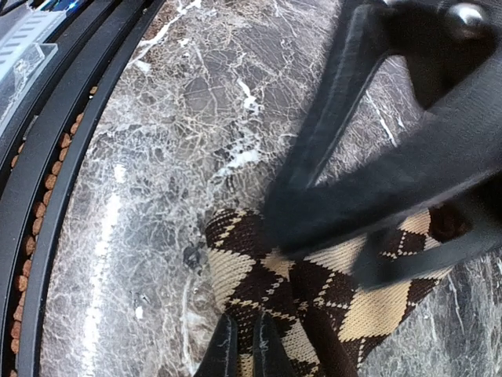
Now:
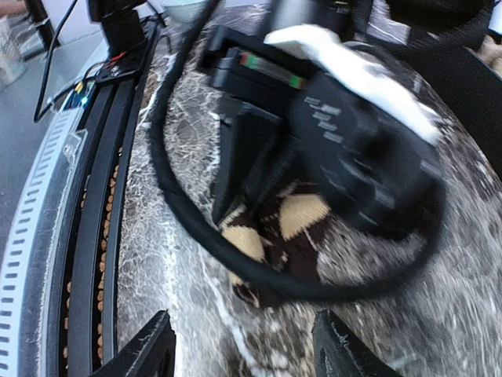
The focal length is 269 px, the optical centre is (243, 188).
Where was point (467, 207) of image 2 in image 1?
[482, 310]
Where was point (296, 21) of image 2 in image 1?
out of view
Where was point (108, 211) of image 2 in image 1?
[48, 188]
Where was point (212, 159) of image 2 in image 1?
[231, 157]
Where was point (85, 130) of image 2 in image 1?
[56, 45]
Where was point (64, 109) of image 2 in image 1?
[42, 9]
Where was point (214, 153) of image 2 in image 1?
[235, 149]
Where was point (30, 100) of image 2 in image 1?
out of view
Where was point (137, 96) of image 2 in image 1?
[143, 21]
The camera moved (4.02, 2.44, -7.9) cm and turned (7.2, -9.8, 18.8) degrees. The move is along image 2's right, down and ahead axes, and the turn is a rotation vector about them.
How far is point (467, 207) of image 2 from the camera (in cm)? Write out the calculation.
In image 1: (482, 310)
Lens distortion: too large to triangulate
Depth ≈ 17.0 cm
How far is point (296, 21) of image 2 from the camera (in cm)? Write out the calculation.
In image 1: out of view, so can't triangulate
Depth ≈ 11.2 cm
